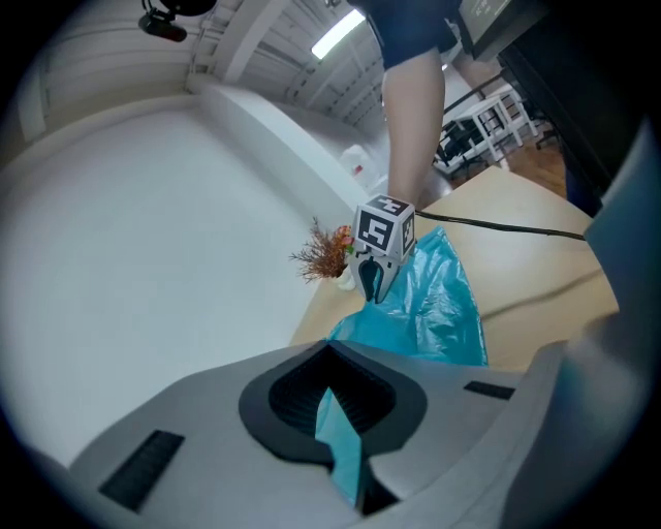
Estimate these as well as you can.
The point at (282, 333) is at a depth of 27.6 inches.
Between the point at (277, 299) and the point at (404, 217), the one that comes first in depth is the point at (404, 217).
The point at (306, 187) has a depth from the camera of 42.6 inches.
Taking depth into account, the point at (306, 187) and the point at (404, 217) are 41.5 inches apart.
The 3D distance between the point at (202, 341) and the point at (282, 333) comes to 13.9 inches.
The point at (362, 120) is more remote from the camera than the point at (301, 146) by 104.3 inches.
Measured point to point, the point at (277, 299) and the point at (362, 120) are 218.4 inches apart.
